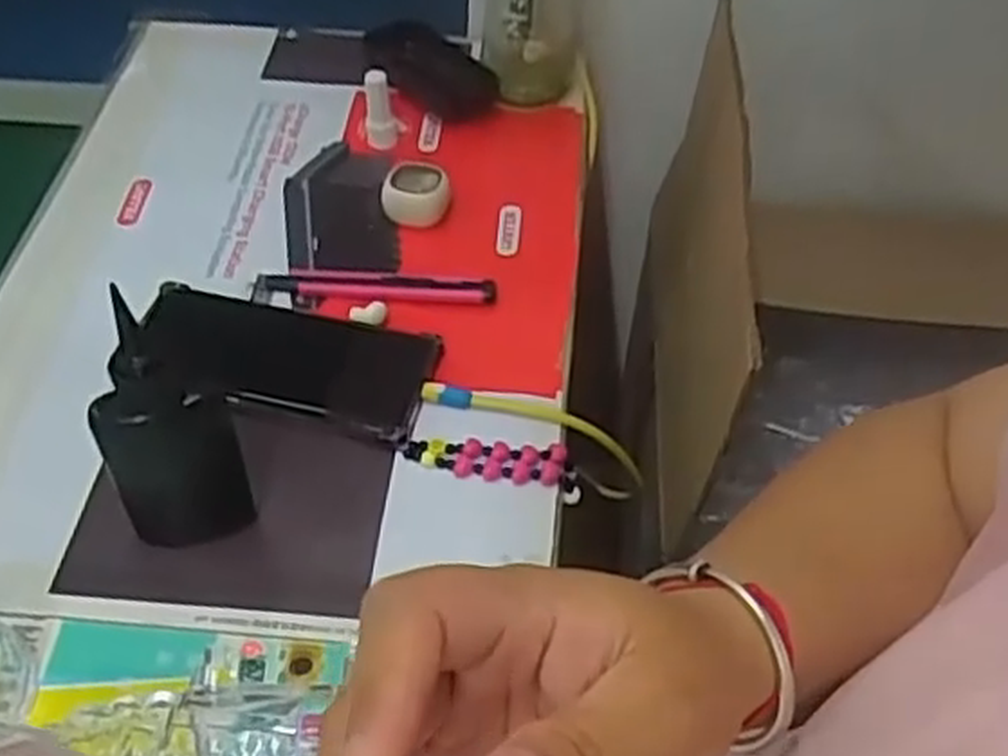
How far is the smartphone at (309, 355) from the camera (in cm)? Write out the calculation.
Opposite edges: (139, 323), (429, 382)
Real size parallel to the image plane ≈ 15.9 cm
Size in the image = √((429 - 139)² + (382 - 323)²) = 296 px
Focal length ≈ 1030 px
Distance from the camera = focal length × real size / size in the image = 1030 × 15.9 / 296 = 55.3 cm
